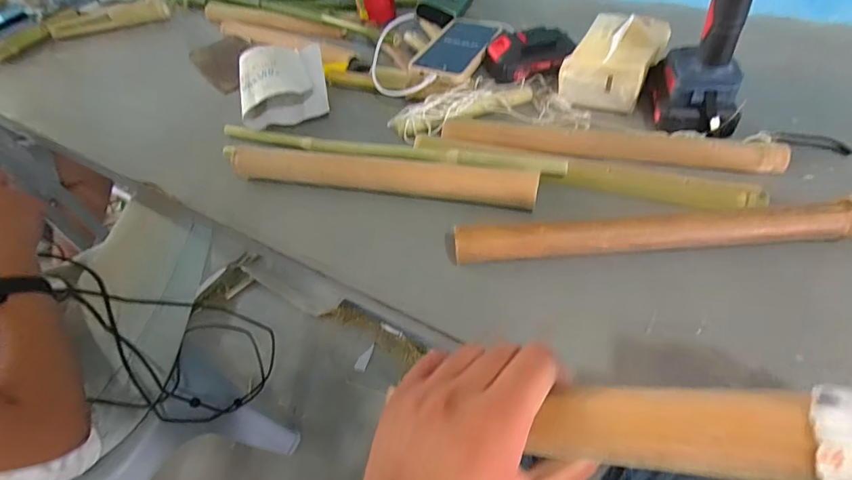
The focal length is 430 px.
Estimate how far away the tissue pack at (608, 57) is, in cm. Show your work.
Edges: (636, 14), (586, 107)
Physical span ≈ 12.8 cm
Span in the image = √((636 - 586)² + (107 - 14)²) = 106 px
Depth = focal length · physical span / span in the image = 430 · 12.8 / 106 = 51.9 cm
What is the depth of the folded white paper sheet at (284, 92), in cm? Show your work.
Edges: (239, 86), (327, 87)
Physical span ≈ 11.8 cm
Span in the image = √((327 - 239)² + (87 - 86)²) = 88 px
Depth = focal length · physical span / span in the image = 430 · 11.8 / 88 = 57.7 cm
